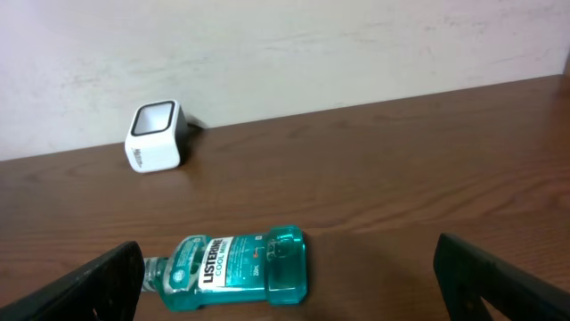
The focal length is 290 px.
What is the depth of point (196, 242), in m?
0.284
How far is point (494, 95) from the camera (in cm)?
53.0
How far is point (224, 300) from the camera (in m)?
0.251
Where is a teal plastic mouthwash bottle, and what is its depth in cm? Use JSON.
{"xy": [244, 267], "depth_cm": 25.1}
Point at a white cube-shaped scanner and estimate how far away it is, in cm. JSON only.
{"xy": [157, 136], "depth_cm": 47.1}
